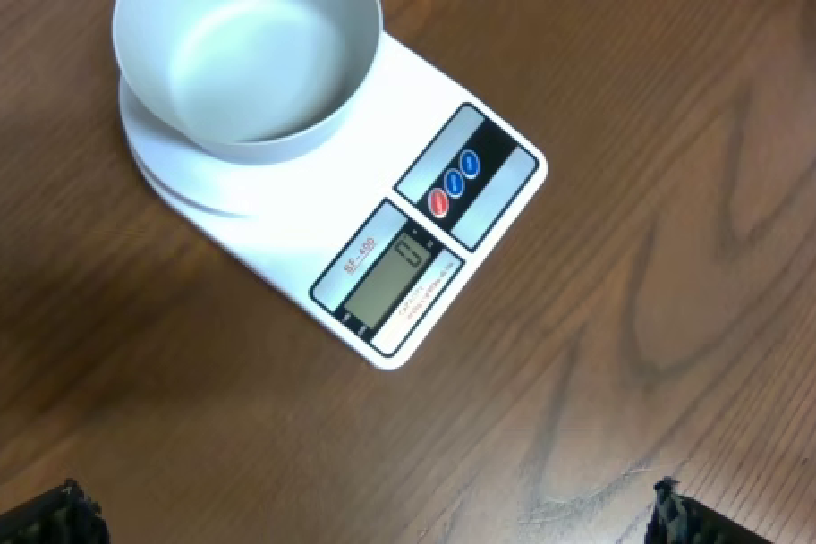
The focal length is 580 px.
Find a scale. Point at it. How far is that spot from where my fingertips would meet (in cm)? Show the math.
Where the fingertips would meet: at (373, 528), depth ≈ 9.5 cm
Scale: at (367, 222), depth ≈ 30.9 cm
Forward = object depth - fingertip depth = 30.9 - 9.5 = 21.4 cm
Right of the fingertips ≈ -0.5 cm
Down from the fingertips ≈ -8.7 cm
Straight-line distance = √(forward² + right² + down²) = √(21.4² + (-0.5)² + (-8.7)²) = 23.1 cm
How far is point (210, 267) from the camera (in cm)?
32.2
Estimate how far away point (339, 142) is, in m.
0.305
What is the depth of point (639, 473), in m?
0.313
